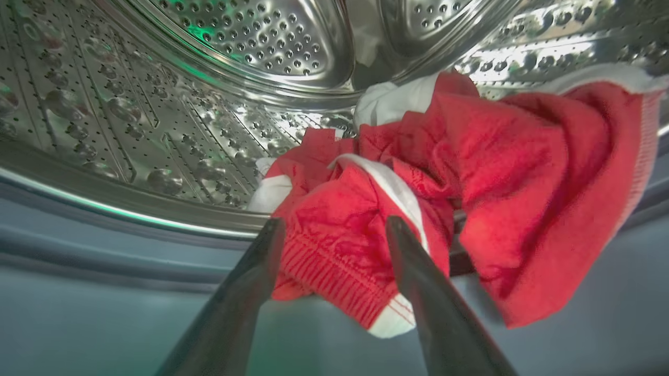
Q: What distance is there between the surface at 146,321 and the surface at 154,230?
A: 4.9 centimetres
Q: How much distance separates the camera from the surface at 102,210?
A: 13.1 centimetres
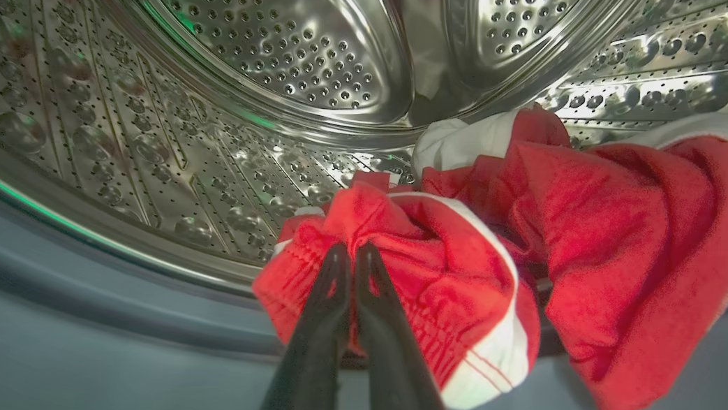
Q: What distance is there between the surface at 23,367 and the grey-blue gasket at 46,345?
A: 1.0 centimetres
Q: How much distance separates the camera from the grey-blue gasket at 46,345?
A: 11.2 centimetres
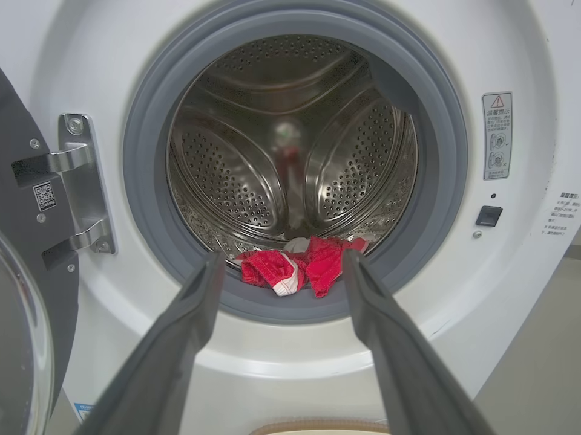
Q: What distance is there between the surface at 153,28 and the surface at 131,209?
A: 16.4 centimetres
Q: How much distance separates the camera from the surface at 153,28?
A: 21.6 centimetres
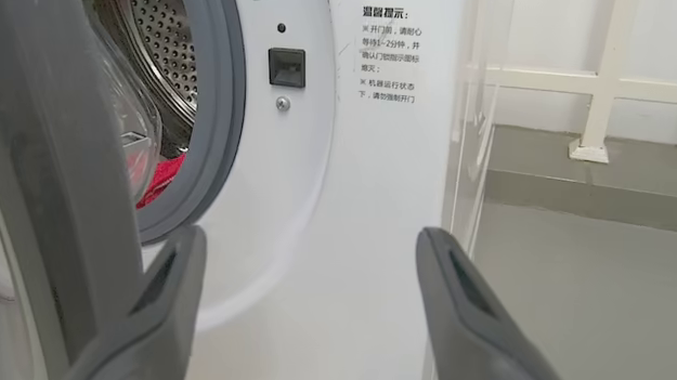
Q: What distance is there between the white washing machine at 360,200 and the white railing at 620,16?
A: 86.3 centimetres
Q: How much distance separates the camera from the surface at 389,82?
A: 26.6 centimetres
